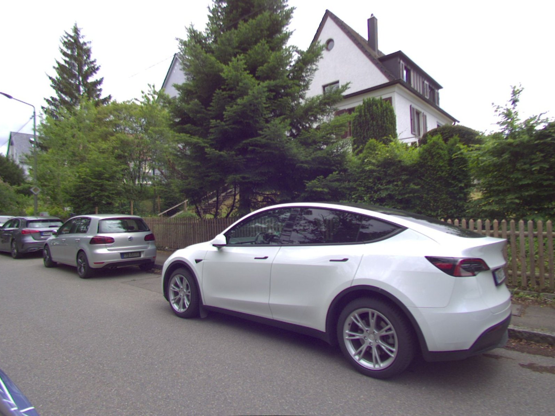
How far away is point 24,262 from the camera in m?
11.2

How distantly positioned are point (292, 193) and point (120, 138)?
12.8 meters

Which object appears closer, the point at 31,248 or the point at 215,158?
the point at 215,158

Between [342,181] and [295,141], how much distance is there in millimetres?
1678

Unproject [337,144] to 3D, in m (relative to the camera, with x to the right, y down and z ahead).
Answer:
(1.51, -1.56, 8.73)

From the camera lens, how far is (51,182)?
25.2 m

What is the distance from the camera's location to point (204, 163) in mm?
9156

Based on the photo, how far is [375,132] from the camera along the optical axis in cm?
1406

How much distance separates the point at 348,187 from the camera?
9044mm

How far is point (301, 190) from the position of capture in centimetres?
1059

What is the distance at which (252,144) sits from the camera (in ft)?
28.5

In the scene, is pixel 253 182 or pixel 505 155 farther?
pixel 253 182

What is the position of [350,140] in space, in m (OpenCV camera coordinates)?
(1.84, -1.66, 8.75)

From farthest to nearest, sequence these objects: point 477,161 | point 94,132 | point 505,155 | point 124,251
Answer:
point 94,132 → point 124,251 → point 477,161 → point 505,155

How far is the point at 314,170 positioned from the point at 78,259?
6.15 m

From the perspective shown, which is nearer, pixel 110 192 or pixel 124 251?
pixel 124 251

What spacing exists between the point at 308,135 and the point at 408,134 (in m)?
9.74

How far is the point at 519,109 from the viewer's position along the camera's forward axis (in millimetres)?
6811

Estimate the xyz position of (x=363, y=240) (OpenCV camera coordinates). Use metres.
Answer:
(0.86, 0.32, 3.50)

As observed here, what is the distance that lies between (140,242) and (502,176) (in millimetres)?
7971

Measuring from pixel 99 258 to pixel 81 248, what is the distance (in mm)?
514

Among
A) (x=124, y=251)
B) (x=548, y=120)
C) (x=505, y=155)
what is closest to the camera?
(x=548, y=120)

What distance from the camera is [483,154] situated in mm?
7025
